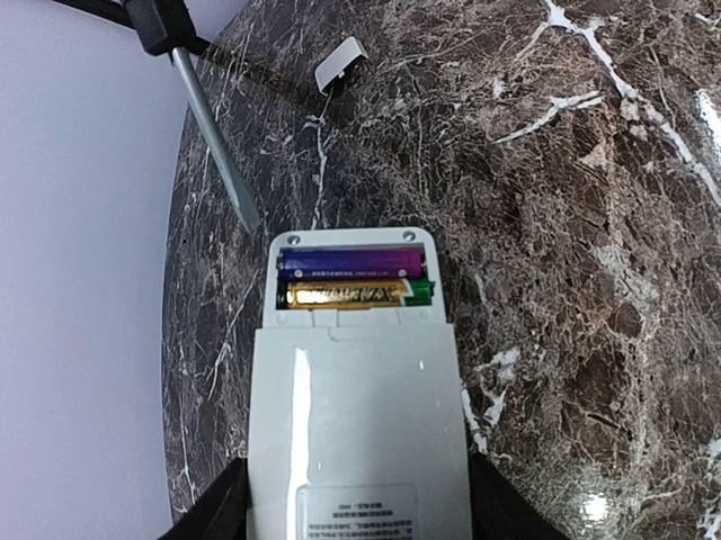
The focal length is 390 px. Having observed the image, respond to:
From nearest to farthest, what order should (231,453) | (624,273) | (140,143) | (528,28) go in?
1. (624,273)
2. (528,28)
3. (231,453)
4. (140,143)

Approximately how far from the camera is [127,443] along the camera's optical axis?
1.582 ft

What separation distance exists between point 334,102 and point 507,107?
169 millimetres

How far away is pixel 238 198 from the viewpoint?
22.8 cm

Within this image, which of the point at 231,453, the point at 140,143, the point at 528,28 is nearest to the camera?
the point at 528,28

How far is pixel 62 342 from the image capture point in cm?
45.0

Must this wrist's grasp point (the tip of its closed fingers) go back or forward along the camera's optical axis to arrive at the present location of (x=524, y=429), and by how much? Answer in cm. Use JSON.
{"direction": "forward", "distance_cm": 8.3}

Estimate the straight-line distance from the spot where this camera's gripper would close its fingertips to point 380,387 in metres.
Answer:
0.025

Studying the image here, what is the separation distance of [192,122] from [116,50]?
0.262m

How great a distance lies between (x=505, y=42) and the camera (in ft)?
0.695

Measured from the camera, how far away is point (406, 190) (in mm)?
254

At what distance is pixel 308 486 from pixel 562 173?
0.189 metres

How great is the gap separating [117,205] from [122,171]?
6.3 centimetres

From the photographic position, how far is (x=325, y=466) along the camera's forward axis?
8.4 centimetres

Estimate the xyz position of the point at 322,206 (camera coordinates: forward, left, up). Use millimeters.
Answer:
(312, 23, 53)

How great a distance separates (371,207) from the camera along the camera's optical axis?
274 mm

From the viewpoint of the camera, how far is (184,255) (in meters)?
0.510

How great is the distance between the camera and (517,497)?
0.068 meters

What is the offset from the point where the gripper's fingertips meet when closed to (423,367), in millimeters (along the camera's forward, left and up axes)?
(4, -16, 29)

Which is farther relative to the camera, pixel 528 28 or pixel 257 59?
pixel 257 59

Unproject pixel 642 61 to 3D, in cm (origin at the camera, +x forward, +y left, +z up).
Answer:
(14.8, -16.0, 11.6)

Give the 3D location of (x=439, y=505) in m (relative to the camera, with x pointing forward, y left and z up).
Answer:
(0.078, -0.021, -0.055)

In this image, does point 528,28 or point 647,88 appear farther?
point 528,28

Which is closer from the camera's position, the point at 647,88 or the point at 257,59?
the point at 647,88

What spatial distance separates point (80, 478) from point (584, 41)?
28.96 inches

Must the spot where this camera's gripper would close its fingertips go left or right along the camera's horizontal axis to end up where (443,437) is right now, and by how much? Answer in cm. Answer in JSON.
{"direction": "right", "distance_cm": 2.0}

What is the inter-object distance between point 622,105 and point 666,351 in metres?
0.128
